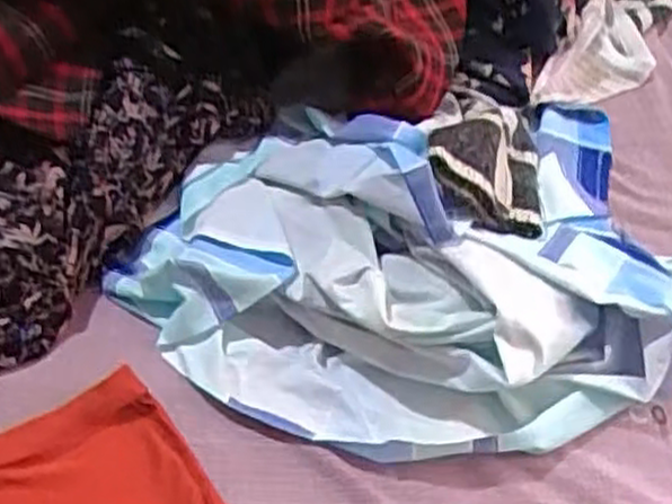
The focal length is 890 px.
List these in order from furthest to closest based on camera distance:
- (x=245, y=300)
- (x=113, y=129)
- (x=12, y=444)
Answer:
1. (x=113, y=129)
2. (x=245, y=300)
3. (x=12, y=444)

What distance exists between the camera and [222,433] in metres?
0.594

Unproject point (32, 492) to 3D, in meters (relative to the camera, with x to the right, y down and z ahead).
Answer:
(-0.189, 0.149, 0.550)

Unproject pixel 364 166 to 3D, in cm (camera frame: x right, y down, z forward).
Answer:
(2.1, -6.4, 66.6)

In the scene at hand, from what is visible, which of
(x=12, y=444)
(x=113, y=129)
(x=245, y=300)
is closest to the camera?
(x=12, y=444)

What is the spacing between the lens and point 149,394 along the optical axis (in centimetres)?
59.5

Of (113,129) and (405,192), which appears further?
(113,129)

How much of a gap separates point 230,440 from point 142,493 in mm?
67

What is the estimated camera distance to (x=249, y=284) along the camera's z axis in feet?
2.056

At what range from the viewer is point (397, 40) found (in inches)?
27.32

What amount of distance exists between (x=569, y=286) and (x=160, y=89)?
35.5 centimetres

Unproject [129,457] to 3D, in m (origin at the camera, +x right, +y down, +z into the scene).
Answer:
(-0.133, 0.132, 0.571)

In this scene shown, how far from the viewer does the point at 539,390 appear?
1.959 feet

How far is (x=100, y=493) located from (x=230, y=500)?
3.21 inches

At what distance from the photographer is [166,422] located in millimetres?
588

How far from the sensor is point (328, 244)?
0.616 m

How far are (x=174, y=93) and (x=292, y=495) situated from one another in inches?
13.40

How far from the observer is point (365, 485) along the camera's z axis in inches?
22.48

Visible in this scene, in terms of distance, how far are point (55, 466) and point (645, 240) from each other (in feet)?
1.614

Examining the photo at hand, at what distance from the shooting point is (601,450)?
23.40 inches

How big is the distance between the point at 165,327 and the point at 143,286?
3.4cm

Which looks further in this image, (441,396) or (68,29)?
(68,29)

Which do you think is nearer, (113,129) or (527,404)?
(527,404)
